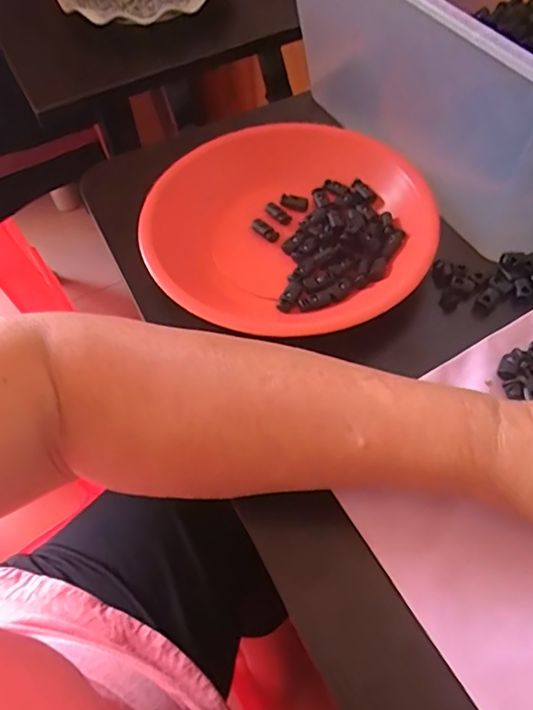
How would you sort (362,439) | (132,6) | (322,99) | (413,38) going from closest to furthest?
(362,439) → (413,38) → (322,99) → (132,6)

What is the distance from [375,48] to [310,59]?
0.208ft

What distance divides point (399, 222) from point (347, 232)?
1.60 inches

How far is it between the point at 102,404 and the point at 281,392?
82mm

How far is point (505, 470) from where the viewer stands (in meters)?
0.232

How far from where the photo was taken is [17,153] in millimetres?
822

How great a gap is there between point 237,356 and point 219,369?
0.42 inches

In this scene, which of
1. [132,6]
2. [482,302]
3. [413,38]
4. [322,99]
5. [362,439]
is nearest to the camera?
[362,439]

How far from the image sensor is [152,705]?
11.82 inches

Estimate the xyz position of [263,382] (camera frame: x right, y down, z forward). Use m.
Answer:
(-0.001, 0.013, 0.254)

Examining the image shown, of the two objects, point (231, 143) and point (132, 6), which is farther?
point (132, 6)

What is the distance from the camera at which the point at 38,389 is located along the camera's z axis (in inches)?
9.55

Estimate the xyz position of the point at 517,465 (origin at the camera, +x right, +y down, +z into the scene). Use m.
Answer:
(0.105, 0.046, 0.230)

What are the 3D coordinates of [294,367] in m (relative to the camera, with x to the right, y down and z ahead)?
(0.013, 0.006, 0.261)

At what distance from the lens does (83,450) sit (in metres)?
0.261

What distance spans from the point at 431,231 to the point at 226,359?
0.589 ft

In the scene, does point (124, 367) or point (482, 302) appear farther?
point (482, 302)

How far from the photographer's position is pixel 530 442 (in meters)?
0.232

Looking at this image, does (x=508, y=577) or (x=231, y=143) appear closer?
(x=508, y=577)

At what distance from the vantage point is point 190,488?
272mm

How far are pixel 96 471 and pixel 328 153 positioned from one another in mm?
301

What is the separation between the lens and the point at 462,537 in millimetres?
266

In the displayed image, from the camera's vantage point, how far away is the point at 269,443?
0.250 meters
